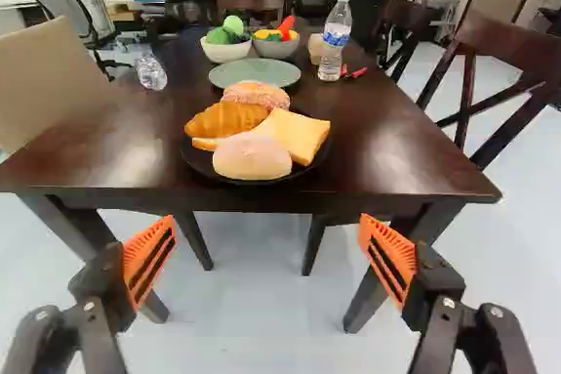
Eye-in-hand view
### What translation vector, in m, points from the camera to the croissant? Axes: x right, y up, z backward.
[-0.063, 0.087, -0.379]

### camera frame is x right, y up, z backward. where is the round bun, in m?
[-0.019, 0.022, -0.309]

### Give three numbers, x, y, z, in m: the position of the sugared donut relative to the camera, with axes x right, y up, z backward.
[-0.018, 0.149, -0.435]

